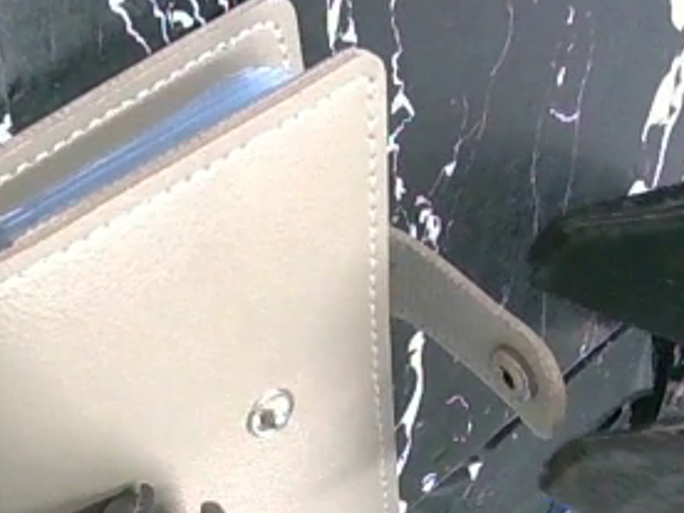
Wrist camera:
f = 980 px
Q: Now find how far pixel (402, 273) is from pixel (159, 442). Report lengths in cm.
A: roughly 5.6 cm
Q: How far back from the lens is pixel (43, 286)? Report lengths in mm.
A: 109 mm, roughly.
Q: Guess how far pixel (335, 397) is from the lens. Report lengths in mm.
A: Its depth is about 162 mm.
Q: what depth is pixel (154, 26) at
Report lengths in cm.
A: Depth: 13.6 cm.
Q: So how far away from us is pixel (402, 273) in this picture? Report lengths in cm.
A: Looks like 17.2 cm.
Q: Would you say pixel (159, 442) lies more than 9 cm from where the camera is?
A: Yes.
